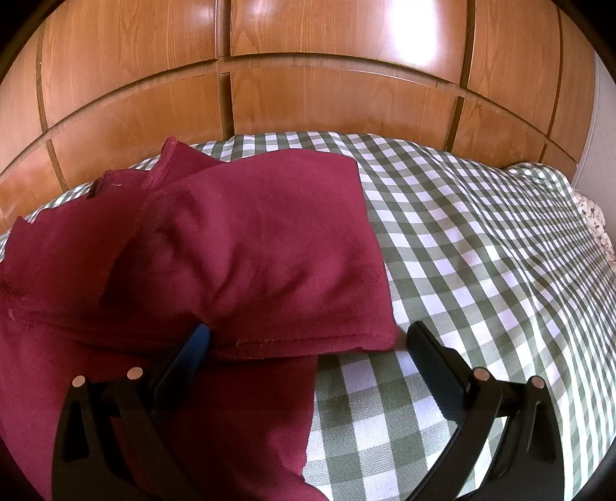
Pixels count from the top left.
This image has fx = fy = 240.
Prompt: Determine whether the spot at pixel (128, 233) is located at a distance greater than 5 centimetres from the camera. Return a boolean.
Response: true

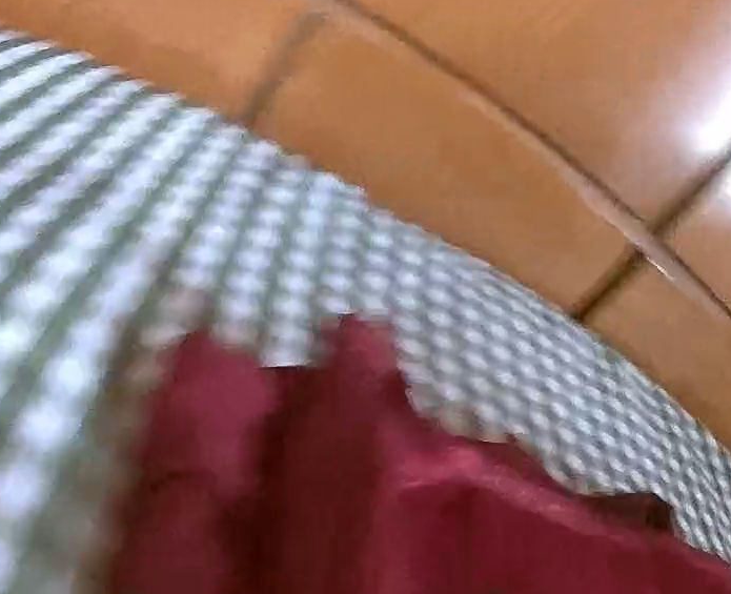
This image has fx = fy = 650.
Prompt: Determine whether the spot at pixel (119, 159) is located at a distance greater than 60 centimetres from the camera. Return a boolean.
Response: false

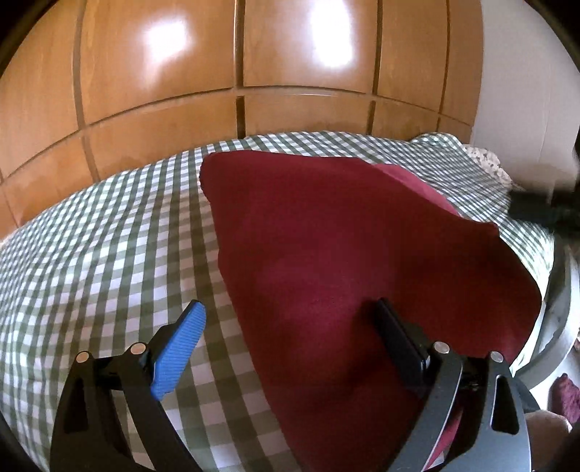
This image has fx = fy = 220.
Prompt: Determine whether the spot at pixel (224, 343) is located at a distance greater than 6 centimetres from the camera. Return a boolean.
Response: true

